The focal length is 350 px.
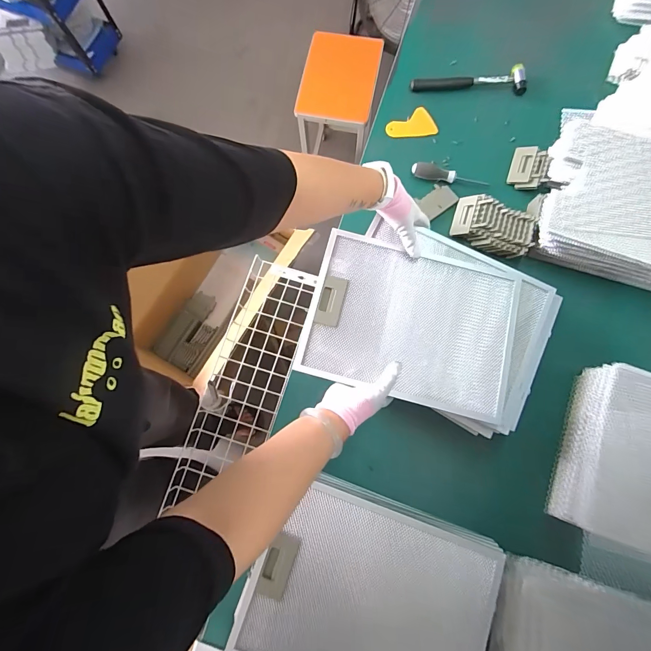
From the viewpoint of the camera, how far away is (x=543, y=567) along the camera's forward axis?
526 mm

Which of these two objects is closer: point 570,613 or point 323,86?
point 570,613

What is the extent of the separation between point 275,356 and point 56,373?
62.3 cm

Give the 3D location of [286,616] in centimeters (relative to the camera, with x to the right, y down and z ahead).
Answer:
(-5.5, 41.1, 49.4)

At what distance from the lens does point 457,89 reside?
764 millimetres

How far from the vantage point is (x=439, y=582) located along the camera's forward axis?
0.49 meters

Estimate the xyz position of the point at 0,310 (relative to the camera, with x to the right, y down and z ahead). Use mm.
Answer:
(-183, -9, 197)

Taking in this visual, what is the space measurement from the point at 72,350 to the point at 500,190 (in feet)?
2.50

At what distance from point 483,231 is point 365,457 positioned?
47.5 cm

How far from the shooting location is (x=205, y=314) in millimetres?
1221

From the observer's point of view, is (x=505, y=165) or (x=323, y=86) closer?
(x=505, y=165)

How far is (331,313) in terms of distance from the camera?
58.9cm

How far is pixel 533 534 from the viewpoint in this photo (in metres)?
0.57

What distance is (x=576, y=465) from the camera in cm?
55.4

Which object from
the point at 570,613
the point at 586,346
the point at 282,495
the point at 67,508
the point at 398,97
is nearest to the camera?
the point at 67,508

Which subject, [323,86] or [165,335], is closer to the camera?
[165,335]

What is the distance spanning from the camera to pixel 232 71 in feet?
6.72

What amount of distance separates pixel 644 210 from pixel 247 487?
78.7 cm

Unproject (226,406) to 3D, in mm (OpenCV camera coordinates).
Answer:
(-234, 191, 824)

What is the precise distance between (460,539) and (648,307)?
545 mm

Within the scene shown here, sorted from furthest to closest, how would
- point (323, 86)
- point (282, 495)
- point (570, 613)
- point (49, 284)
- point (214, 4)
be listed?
point (214, 4) → point (323, 86) → point (570, 613) → point (282, 495) → point (49, 284)

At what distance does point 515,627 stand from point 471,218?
657mm

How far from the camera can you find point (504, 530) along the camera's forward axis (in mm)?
582
